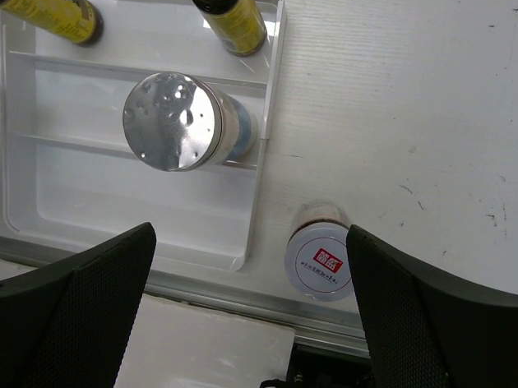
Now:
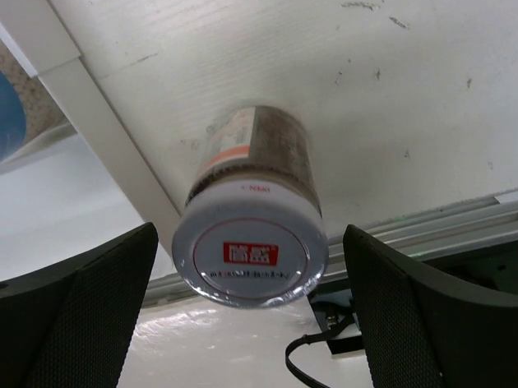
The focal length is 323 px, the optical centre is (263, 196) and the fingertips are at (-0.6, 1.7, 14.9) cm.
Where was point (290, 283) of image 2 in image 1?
[334, 288]
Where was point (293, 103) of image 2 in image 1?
[354, 216]
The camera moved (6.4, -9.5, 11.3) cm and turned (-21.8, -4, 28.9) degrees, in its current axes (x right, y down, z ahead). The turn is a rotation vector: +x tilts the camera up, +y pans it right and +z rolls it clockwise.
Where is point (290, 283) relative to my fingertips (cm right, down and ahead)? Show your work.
Same point in image 1: (334, 288)
Lens distortion: small
Without the rotation = (334, 288) rotated by (21.8, 4, -28.9) degrees = (362, 117)
Shift in y = 117 − 283 = -166 px
Pixels from centre = 117 − 196 = -79 px
Depth = (focal length × move down − pixels from centre × move ahead) / shift = (323 × (-9.5) − (-79) × 11.3) / (-166) = (-3068.5 − (-892.7)) / (-166) = -2175.8 / (-166) = 13.1 cm
Right of the camera = (x − centre x) × depth / focal length = (290 − 263) × 13.1 / 323 = 1.1 cm
Down from the camera = (y − centre y) × depth / focal length = (283 − 196) × 13.1 / 323 = 3.5 cm
Offset = (right, down, depth) − fingertips = (1.1, 3.5, 13.1) − (-0.6, 1.7, 14.9) = (1.7, 1.8, -1.8) cm
Between the fingers? maybe
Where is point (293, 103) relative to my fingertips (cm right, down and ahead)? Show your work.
Same point in image 1: (354, 216)
Lens distortion: small
Without the rotation = (354, 216) rotated by (21.8, 4, -28.9) degrees = (352, 35)
Shift in y = 35 − 103 = -68 px
Pixels from centre = 35 − 196 = -161 px
Depth = (focal length × move down − pixels from centre × move ahead) / shift = (323 × (-9.5) − (-161) × 11.3) / (-68) = (-3068.5 − (-1819.3)) / (-68) = -1249.2 / (-68) = 18.4 cm
Right of the camera = (x − centre x) × depth / focal length = (293 − 263) × 18.4 / 323 = 1.7 cm
Down from the camera = (y − centre y) × depth / focal length = (103 − 196) × 18.4 / 323 = -5.3 cm
Offset = (right, down, depth) − fingertips = (1.7, -5.3, 18.4) − (-0.6, 1.7, 14.9) = (2.3, -7.0, 3.5) cm
Between the fingers? no
